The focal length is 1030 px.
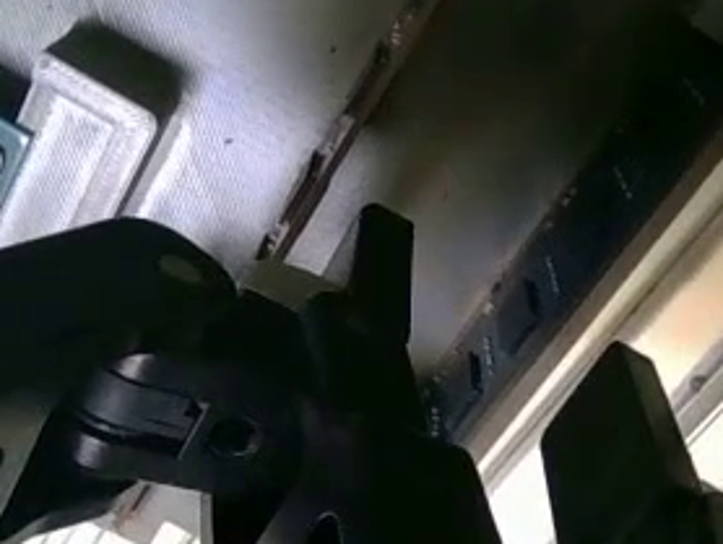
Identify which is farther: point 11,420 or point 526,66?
point 526,66

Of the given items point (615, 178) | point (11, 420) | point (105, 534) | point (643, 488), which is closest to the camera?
point (11, 420)

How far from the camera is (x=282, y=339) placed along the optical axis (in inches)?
4.39

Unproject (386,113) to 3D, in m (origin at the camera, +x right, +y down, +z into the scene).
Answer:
(0.004, -0.023, 0.152)

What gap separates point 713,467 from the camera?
0.182 m

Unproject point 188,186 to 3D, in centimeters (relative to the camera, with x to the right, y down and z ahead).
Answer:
(-2.6, -1.3, 15.8)

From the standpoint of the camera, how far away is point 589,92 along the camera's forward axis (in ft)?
0.485

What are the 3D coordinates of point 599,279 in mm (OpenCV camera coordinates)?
(33, 1, 139)

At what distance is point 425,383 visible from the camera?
0.170 metres

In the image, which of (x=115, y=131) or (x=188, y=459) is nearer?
(x=188, y=459)

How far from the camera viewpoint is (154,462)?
10.1cm

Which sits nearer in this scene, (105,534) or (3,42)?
(3,42)

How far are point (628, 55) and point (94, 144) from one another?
0.076m

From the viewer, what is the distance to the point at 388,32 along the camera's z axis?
0.146m

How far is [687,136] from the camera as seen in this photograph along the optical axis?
13.2 cm

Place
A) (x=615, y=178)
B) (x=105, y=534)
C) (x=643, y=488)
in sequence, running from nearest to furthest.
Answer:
(x=643, y=488) → (x=615, y=178) → (x=105, y=534)

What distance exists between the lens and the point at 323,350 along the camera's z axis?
10.9cm

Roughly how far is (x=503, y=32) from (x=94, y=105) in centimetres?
5.7

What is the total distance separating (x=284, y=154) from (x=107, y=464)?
68 mm

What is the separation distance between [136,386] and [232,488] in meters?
0.015

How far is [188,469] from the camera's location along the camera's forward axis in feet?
0.338

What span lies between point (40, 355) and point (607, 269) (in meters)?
0.078
